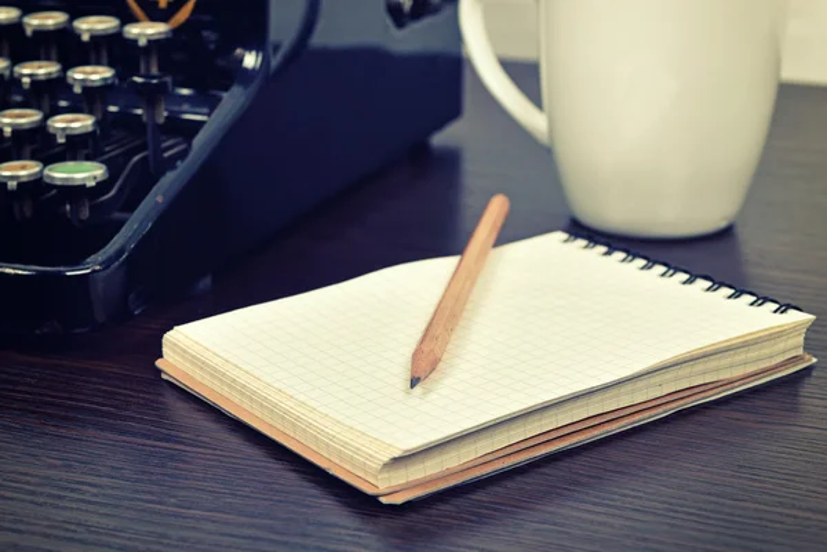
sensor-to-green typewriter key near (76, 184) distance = 46.3cm
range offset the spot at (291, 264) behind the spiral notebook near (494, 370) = 10.1cm
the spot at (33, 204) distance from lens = 49.1cm
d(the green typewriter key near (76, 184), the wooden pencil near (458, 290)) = 9.9cm
